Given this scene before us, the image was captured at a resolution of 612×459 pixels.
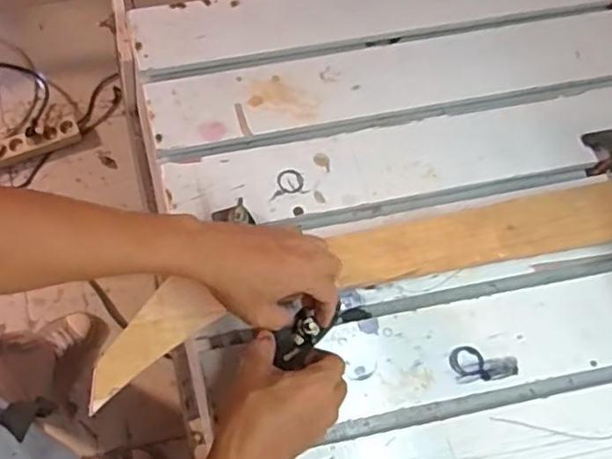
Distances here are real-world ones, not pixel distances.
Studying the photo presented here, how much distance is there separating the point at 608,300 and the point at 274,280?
1.270 feet

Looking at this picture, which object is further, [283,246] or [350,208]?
[350,208]

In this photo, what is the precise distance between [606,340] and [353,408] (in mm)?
269

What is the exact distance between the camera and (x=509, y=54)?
79.7 centimetres

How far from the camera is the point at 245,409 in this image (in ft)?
1.642

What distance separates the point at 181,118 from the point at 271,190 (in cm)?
13.0

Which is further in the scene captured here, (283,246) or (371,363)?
(371,363)

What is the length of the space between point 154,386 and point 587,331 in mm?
883

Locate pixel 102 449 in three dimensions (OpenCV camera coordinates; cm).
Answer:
(-42.5, 45.5, 125.1)

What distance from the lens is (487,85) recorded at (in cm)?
77.6

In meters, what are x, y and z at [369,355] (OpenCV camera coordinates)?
(0.054, 0.121, 0.640)

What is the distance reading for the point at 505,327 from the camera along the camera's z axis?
26.73 inches

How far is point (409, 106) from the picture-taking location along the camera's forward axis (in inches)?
29.35

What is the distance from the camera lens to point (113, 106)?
151.4 cm

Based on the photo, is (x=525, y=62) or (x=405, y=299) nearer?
(x=405, y=299)

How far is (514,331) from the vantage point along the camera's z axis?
0.682 metres

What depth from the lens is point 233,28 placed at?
2.404 feet

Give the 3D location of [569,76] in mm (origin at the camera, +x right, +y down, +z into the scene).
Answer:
(297, -183, 803)

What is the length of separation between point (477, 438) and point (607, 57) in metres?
0.482

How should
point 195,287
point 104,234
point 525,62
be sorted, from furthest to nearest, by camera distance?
point 525,62 > point 195,287 > point 104,234

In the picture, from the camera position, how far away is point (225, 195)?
0.658 meters

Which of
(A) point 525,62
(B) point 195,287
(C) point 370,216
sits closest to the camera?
(B) point 195,287

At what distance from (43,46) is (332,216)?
3.856 feet
